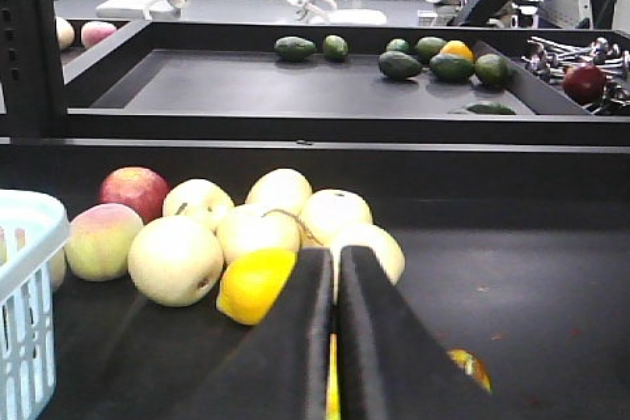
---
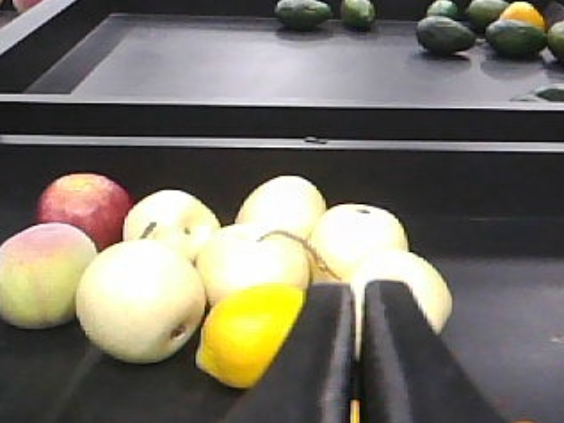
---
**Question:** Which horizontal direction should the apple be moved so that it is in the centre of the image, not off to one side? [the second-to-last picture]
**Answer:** Right

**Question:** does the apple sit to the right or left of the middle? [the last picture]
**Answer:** Left

